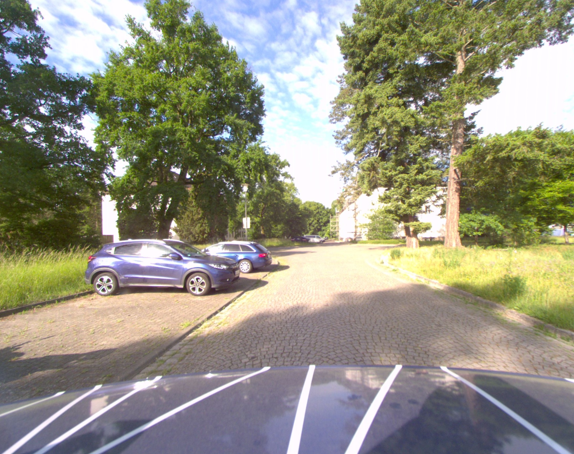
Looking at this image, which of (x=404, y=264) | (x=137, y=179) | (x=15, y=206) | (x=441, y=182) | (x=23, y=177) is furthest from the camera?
(x=137, y=179)

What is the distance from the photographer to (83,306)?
727 cm

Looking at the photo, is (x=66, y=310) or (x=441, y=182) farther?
(x=441, y=182)

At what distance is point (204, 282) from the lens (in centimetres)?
731

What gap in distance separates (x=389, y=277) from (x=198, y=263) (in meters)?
7.22

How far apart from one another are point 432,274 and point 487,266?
194 cm

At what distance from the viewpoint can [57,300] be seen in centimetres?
734

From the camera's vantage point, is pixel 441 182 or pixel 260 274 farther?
pixel 441 182

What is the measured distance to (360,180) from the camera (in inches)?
831

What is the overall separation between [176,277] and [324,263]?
10.2 meters

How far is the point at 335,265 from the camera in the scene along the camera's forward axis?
47.9 ft

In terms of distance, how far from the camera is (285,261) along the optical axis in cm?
1827

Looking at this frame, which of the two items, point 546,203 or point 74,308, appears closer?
point 74,308

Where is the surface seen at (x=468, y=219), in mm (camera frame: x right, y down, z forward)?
(12865, -504, 16827)

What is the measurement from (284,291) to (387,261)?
31.7ft

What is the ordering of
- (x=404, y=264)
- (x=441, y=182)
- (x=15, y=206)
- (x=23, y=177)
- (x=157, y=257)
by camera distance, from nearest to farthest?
(x=157, y=257) → (x=404, y=264) → (x=23, y=177) → (x=441, y=182) → (x=15, y=206)

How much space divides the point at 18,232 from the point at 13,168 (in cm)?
1470

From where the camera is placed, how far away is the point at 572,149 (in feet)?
38.9

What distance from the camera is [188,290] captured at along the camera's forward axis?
24.1ft

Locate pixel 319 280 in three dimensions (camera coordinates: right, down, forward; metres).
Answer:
(1.33, 2.08, 9.78)

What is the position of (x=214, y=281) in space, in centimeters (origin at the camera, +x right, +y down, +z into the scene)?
(-195, 150, 725)

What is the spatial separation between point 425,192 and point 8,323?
1949 centimetres

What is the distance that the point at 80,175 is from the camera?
18.9 metres
